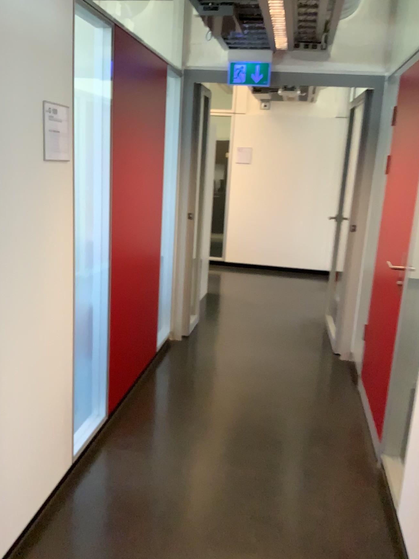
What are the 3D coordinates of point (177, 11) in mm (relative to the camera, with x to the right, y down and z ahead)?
(-238, -2013, 3869)

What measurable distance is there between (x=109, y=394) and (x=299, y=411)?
3.89ft

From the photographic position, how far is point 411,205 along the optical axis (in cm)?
261

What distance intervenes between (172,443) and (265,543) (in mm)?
831

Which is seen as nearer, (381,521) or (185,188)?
(381,521)

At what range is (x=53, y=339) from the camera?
7.08ft

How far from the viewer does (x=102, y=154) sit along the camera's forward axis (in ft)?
8.67

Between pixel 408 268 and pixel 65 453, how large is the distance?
74.0 inches

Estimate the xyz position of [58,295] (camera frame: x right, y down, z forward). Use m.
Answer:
(-0.63, 0.07, 2.16)

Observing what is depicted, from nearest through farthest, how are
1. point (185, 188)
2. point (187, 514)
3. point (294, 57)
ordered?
point (187, 514) < point (294, 57) < point (185, 188)

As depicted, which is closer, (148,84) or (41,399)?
(41,399)

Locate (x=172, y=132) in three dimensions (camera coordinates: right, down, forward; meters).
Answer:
(-0.28, -1.11, 3.92)

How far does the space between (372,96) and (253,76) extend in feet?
2.95

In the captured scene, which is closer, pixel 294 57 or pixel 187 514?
pixel 187 514

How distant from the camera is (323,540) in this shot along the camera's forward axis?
7.15 ft

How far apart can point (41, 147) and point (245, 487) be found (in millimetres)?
1780

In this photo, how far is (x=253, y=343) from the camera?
442 cm

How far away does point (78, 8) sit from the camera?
2309 mm

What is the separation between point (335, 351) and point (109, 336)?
212 cm

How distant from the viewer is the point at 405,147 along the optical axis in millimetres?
2703

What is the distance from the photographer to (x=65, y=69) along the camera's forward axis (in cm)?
204

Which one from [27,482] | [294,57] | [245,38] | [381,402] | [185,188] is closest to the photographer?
[27,482]

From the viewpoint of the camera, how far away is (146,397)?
3.36 meters
